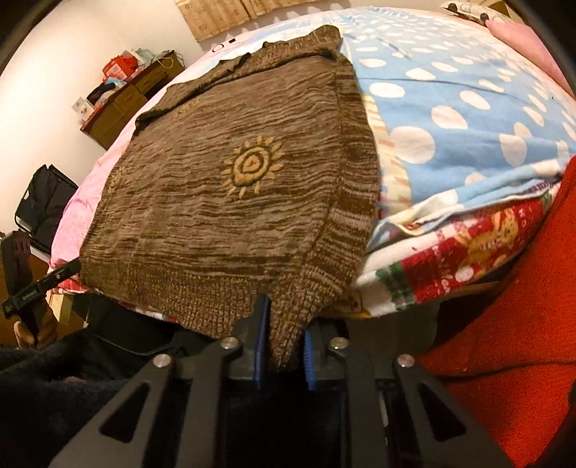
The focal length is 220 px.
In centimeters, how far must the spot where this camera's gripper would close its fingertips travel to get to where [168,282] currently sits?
7.6

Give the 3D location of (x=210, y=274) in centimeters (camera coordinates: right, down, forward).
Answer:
(-3.9, 1.6, 11.9)

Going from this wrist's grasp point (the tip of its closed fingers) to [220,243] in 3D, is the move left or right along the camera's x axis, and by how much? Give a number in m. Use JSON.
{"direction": "left", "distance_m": 0.035}

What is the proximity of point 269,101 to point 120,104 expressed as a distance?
6.303 feet

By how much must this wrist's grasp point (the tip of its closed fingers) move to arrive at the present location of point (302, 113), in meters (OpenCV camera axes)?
(0.014, -0.128, 0.004)

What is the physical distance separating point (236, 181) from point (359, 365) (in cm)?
12.1

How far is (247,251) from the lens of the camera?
4.40 inches

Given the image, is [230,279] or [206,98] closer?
[230,279]

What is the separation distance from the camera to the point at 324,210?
0.328ft

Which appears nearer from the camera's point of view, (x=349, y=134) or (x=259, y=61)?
(x=349, y=134)

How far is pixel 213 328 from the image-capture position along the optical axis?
4.26 inches

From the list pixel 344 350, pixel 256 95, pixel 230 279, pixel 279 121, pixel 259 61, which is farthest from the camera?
pixel 259 61

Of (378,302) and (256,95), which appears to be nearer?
(378,302)

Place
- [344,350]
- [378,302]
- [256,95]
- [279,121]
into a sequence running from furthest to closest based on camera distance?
[256,95] → [279,121] → [378,302] → [344,350]

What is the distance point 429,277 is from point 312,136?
101 millimetres

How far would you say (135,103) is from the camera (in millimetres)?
1290

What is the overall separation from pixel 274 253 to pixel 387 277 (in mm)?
54

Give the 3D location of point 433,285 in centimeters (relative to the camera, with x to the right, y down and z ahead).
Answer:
(7.6, 2.0, 9.0)

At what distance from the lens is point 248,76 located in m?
0.239

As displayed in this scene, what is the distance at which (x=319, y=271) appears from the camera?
90 mm

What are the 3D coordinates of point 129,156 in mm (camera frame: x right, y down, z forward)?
(-250, -148, 281)

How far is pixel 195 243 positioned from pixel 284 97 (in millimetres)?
135

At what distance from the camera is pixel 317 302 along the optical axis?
86mm

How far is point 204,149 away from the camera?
0.163 m

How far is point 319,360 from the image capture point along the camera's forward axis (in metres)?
0.067

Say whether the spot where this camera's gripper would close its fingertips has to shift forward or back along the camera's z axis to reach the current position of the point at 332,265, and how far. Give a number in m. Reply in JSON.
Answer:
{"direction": "back", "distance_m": 0.040}

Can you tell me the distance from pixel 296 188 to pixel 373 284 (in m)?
0.063
